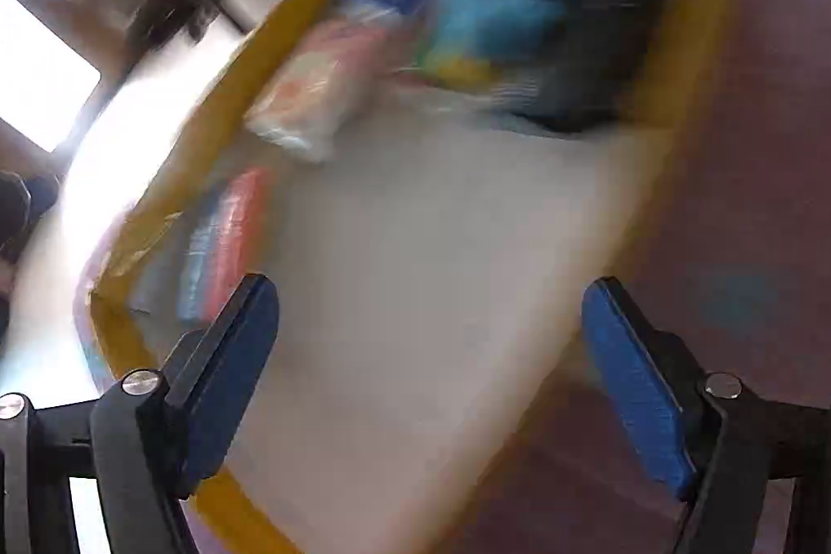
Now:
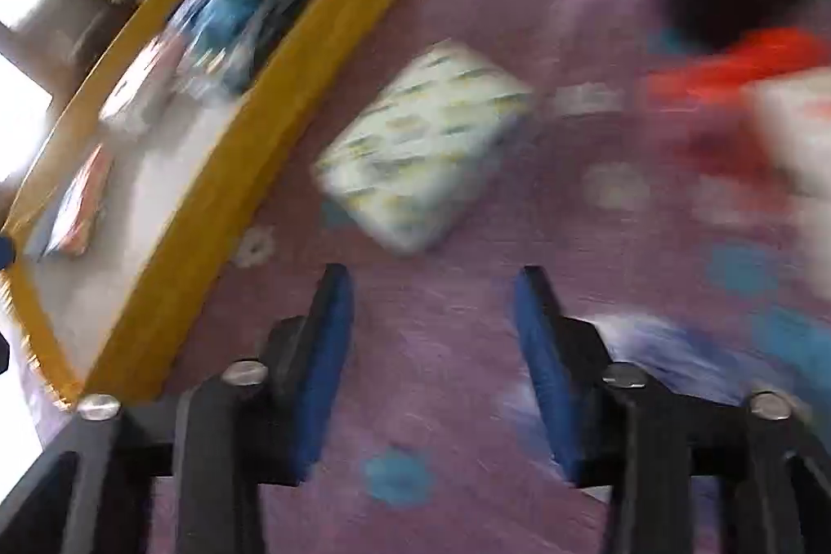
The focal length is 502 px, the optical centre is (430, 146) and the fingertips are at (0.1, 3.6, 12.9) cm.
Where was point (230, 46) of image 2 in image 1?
[538, 58]
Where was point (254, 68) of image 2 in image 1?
[599, 95]
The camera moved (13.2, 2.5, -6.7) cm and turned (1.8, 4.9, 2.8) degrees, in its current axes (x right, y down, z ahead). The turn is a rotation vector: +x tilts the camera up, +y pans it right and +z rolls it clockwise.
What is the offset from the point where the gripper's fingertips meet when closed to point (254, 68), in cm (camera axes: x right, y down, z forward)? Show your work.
Match in image 1: (599, 95)
Lens distortion: small
Without the rotation = (599, 95) rotated by (-1.8, -4.9, -2.8) degrees = (550, 105)
Parallax in x = 550 − 254 = 296 px
Pixels from centre = 550 − 430 = 120 px
Depth = (focal length × move right − pixels from centre × move ahead) ÷ parallax = (502 × 13.2 − 120 × (-6.7)) ÷ 296 = (6626.4 − (-804)) ÷ 296 = 7430.4 ÷ 296 = 25.1 cm
Right of the camera ≈ -9.3 cm
Down from the camera ≈ -4.1 cm
Offset = (right, down, depth) − fingertips = (-9.3, -4.1, 25.1) − (0.1, 3.6, 12.9) = (-9.4, -7.7, 12.2) cm
Would the fingertips close on that exact spot? no
